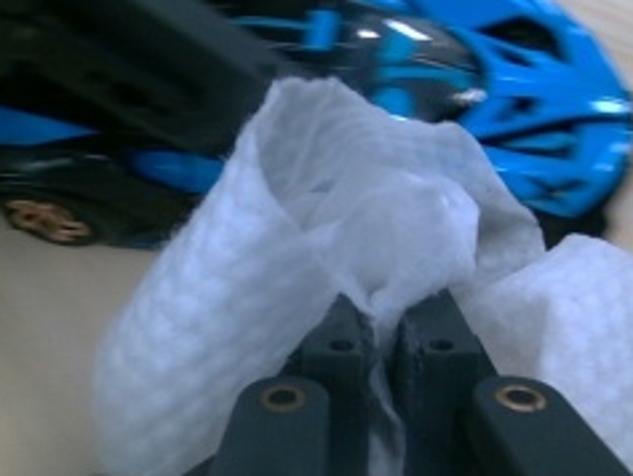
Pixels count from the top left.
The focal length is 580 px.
viewer distance to point (198, 105): 0.09 m.
far object point (594, 231) vs the white wet wipe at (377, 236): Point (594, 231).
farther from lens, point (401, 204) or the car at (498, 70): The car at (498, 70).
depth at point (124, 338): 0.08 m.
point (124, 338) → the car at (498, 70) length: 0.09 m.
farthest of point (327, 172) and point (44, 175): Point (44, 175).
point (28, 431) observed depth: 0.11 m.
Euclidean distance point (198, 105) to the white wet wipe at (377, 236): 0.03 m.
